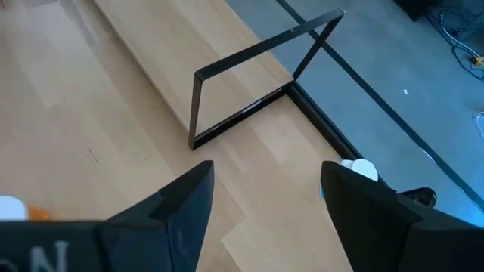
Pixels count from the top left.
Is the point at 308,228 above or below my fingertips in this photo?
The point at 308,228 appears below the fingertips in the photo.
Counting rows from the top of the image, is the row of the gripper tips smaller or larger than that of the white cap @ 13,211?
The row number is smaller for the gripper tips.
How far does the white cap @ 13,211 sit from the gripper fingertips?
It measures 10.2 in.
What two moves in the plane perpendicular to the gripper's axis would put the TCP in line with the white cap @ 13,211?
The gripper should go 8.8 in left and 3.6 in down.
